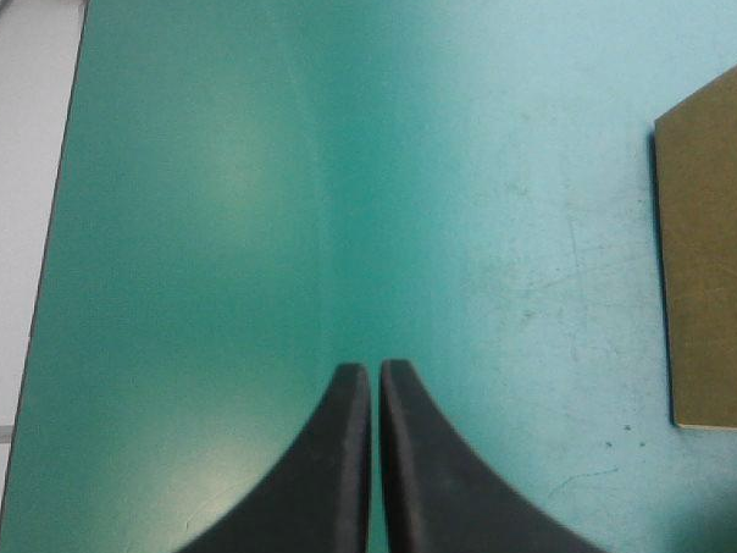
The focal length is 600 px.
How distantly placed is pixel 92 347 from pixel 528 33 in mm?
351

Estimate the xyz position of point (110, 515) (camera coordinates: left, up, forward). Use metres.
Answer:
(0.149, -0.138, 0.359)

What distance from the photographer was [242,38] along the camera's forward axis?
0.438 metres

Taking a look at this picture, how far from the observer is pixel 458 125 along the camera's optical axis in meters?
0.393

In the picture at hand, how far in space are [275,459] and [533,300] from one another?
0.177 metres

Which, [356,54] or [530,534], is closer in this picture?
[530,534]

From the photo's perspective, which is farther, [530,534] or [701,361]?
[701,361]

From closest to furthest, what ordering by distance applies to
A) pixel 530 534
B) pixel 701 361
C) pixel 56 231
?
pixel 530 534, pixel 701 361, pixel 56 231

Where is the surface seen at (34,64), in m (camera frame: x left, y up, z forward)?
(0.259, 0.165, 0.465)

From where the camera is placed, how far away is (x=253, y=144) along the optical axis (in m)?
0.413

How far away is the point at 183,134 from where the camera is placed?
0.422 metres

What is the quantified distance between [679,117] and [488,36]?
13.6 cm

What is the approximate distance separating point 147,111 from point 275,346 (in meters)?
0.199

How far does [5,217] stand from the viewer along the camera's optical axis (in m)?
0.432

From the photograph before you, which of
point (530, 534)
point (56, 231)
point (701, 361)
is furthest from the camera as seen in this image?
point (56, 231)

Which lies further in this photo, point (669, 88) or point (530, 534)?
point (669, 88)

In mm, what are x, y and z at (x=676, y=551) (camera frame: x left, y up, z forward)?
(-155, -138, 315)

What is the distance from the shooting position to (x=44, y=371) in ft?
1.261

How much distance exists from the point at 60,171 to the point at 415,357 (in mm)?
280

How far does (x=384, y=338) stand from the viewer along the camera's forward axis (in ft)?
1.198

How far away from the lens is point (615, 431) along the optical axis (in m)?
0.333

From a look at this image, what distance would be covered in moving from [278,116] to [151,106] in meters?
0.096

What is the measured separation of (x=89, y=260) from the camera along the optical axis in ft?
1.321
